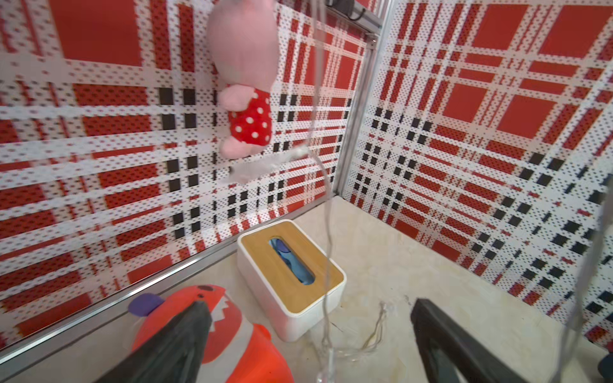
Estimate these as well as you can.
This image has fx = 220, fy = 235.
Input: Depth to the tissue box @ (265, 252), please. Measure in centimetres. Round it. Just the number.
Output: 38
Input: Tell me the end-effector-frame translation to the pink plush toy @ (245, 66). Measure in centimetres. Round it. Just the number. Use signs: + is right and down and forward.
Output: -8, -9, 22
Input: Is the tissue box @ (265, 252) rightward of where the gripper currently is? Reply YES or NO.
Output: NO
